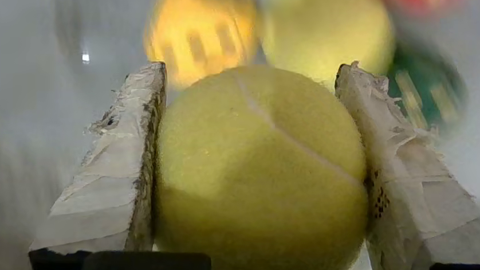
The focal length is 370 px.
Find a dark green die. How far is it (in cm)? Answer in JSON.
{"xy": [424, 79], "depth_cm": 19.1}
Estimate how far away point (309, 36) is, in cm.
17.1
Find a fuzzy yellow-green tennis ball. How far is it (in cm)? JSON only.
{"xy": [327, 29], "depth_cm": 16.8}
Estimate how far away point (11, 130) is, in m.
0.277
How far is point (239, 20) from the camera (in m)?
0.176
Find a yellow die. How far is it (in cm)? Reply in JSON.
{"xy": [200, 39], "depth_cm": 17.5}
